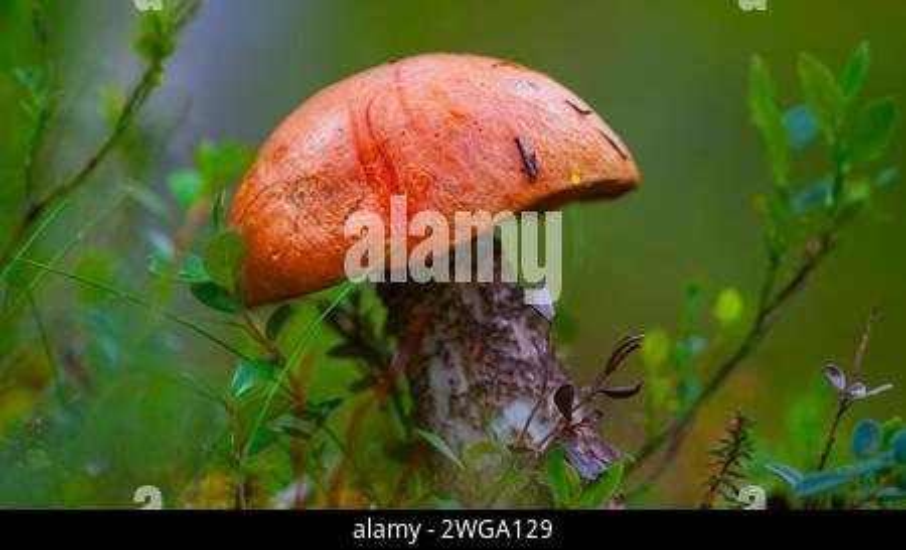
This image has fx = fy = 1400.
1. which is nearer, the plant stem at [741, 349] or the mushroom at [445, 176]
Answer in a sentence.
Pretty sure it's the mushroom.
2. The green leaf at [770, 119] — depth? Tell me briefly.
362 millimetres, roughly.
3. Find the real distance, not the image one, between the plant stem at [741, 349] and the green leaf at [770, 119]. Answer in a sentence.
I get 65 millimetres.
4. What's the depth to the mushroom stem at [488, 381]? Answer in a sentence.
The depth is 339 millimetres.
